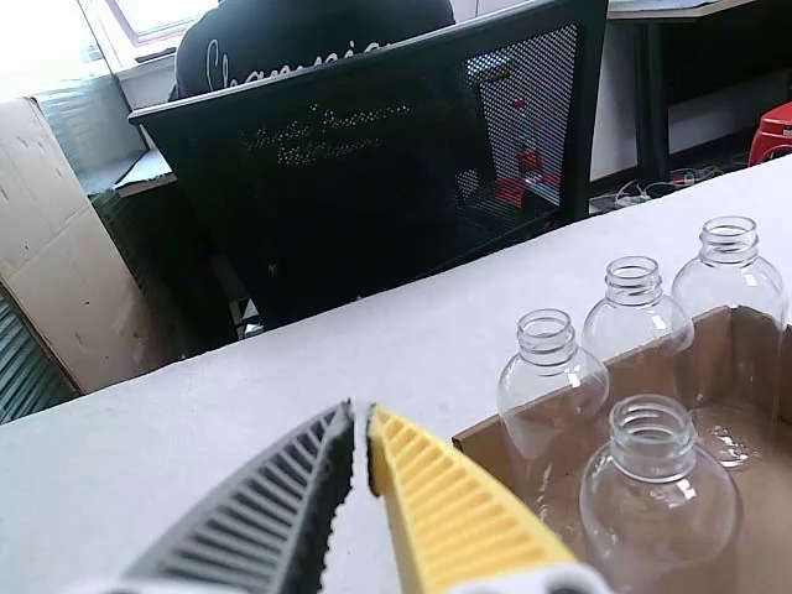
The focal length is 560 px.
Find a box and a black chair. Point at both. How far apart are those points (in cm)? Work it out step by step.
Box: pixel (496, 434), depth ≈ 26.7 cm
Black chair: pixel (371, 162), depth ≈ 66.7 cm
Gap across the image ≈ 24.1 cm
Depth gap = 66.7 - 26.7 = 40.0 cm
Total distance = sqrt(gap across the image^2 + depth gap^2) = sqrt(24.1^2 + 40.0^2) = 46.7 cm
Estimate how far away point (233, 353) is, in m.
0.52
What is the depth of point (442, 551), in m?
0.09
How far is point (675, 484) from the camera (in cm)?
17.4
